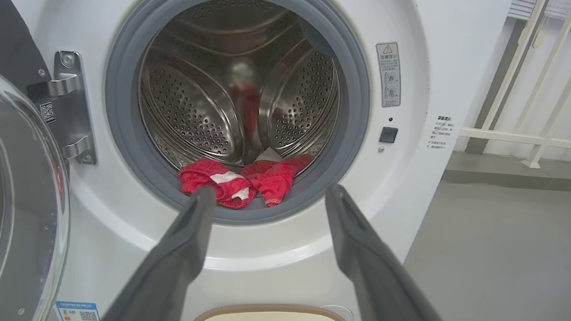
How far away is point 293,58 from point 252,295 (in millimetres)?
459

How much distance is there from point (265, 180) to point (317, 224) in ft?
0.344

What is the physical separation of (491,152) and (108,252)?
1.521 meters

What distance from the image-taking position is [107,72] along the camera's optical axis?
11.77 inches

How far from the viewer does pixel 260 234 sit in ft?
1.434

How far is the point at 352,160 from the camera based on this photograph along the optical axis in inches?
15.48

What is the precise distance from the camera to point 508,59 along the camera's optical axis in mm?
1095

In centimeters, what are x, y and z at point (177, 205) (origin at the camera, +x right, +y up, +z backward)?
(-14.9, -6.3, -38.7)

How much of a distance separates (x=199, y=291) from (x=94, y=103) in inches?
12.54

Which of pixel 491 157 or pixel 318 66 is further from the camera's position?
pixel 491 157

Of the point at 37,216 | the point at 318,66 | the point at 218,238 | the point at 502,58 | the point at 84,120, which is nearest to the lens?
the point at 37,216

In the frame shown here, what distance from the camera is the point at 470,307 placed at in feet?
2.290

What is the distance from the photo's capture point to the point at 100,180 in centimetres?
35.9

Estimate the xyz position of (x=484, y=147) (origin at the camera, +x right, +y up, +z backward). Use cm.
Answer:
(89.6, 5.8, -130.6)

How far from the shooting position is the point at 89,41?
0.282 meters

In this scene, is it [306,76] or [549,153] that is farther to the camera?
[549,153]

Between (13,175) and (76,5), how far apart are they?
0.179m

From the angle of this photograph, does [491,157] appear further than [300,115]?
Yes

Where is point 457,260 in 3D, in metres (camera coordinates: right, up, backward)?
(0.491, -0.287, -0.841)

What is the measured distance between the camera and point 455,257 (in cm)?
84.8

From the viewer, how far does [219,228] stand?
421mm

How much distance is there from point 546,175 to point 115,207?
154.6 cm

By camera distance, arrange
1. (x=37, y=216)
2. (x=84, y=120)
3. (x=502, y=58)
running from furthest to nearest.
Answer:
1. (x=502, y=58)
2. (x=84, y=120)
3. (x=37, y=216)
